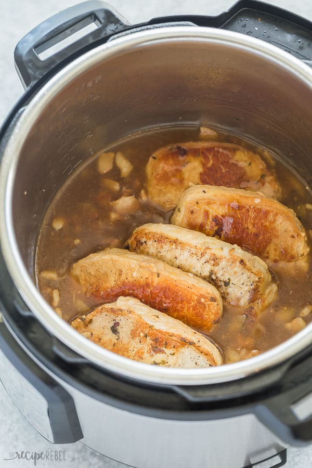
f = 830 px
how long the browned pork chop located at (209, 263) in real life
[cm] Leave out the unit. 11.3
What's the camera's distance to the browned pork chop located at (209, 263) in cm? Leave out the unit. 60.8
